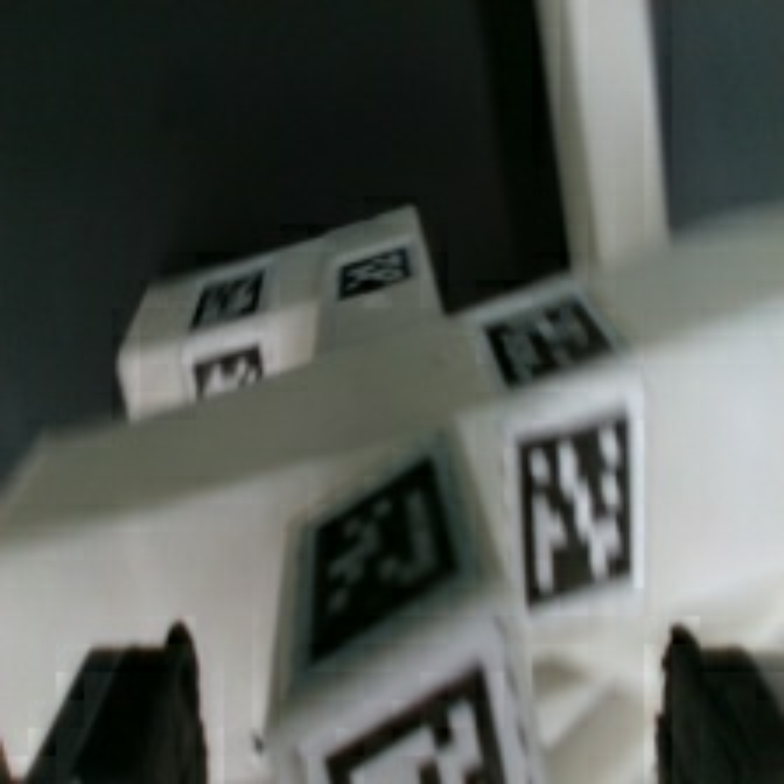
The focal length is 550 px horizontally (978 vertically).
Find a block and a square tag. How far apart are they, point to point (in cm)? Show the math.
Block: pixel (379, 281), depth ~ 14.9 cm
Square tag: pixel (526, 348), depth ~ 10.7 cm
Gap in the image plane ~ 3.2 cm
Depth gap = 14.9 - 10.7 = 4.2 cm
Distance = sqrt(gap in the image plane**2 + depth gap**2) = sqrt(3.2**2 + 4.2**2) = 5.3 cm
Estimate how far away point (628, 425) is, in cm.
9.8
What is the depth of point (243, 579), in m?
0.102
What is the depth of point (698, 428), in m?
0.101
